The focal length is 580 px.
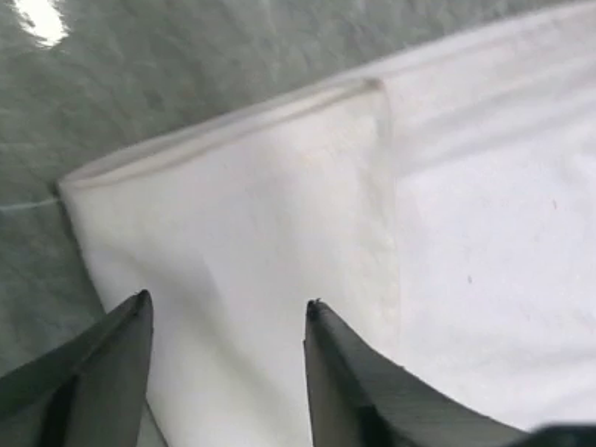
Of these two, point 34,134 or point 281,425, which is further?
point 281,425

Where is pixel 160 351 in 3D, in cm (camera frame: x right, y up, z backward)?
(-5.0, -4.7, -20.6)

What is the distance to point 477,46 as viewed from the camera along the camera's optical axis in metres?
0.252

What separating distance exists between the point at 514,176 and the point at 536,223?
0.037 m

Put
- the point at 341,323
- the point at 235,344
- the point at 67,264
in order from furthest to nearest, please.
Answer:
the point at 235,344 → the point at 67,264 → the point at 341,323

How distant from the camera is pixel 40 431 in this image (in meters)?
0.070

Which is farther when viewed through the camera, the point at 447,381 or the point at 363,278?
the point at 447,381

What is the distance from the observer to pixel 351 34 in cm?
21.6

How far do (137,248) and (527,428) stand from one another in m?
0.292

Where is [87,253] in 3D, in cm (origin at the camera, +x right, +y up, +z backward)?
(-6.8, -1.0, -18.2)

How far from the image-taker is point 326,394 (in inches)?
4.33

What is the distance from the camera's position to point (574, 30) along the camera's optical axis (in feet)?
0.933

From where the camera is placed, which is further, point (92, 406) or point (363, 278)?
point (363, 278)

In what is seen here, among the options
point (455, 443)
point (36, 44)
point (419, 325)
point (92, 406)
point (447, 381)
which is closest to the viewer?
point (455, 443)

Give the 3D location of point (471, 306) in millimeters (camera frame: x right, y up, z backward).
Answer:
(89, -43, -303)

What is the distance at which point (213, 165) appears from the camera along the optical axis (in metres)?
0.198

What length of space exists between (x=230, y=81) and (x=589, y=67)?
0.199 meters

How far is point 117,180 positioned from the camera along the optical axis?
0.594 ft

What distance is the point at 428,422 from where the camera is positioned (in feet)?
0.247

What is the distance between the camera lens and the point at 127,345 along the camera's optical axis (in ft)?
0.381

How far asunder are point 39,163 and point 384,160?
13.2 centimetres

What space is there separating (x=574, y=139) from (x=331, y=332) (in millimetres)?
244

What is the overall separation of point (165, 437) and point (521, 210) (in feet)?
0.672
